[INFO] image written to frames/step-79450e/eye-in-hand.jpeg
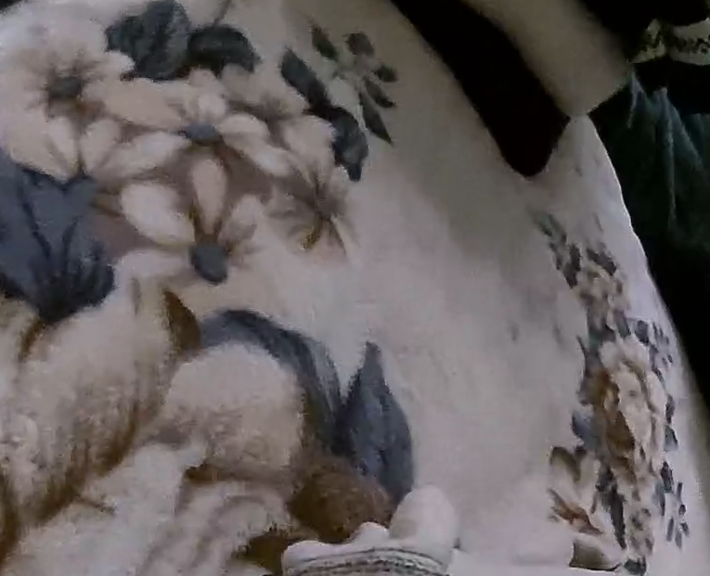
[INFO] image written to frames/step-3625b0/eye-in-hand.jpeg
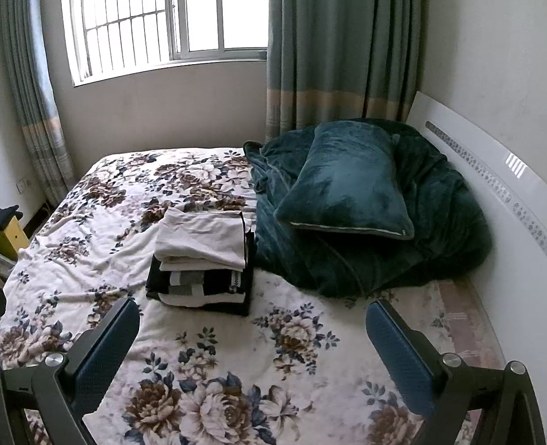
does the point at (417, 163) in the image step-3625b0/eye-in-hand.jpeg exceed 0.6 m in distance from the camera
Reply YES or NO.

YES

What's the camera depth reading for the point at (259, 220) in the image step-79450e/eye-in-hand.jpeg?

approximately 0.169 m

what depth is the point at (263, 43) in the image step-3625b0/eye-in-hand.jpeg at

approximately 1.447 m

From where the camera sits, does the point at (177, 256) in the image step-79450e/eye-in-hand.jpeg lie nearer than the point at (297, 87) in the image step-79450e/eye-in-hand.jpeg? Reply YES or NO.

YES

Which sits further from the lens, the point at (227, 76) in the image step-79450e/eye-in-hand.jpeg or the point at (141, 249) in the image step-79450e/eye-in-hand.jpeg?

the point at (227, 76) in the image step-79450e/eye-in-hand.jpeg

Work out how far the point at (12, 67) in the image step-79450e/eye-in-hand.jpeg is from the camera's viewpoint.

approximately 0.128 m

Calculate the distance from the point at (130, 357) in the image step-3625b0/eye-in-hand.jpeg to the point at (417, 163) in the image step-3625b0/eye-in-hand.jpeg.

approximately 1.178 m

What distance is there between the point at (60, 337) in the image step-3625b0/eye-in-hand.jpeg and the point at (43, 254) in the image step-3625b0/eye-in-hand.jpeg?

approximately 0.457 m

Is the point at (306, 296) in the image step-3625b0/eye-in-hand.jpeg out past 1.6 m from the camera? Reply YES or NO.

NO

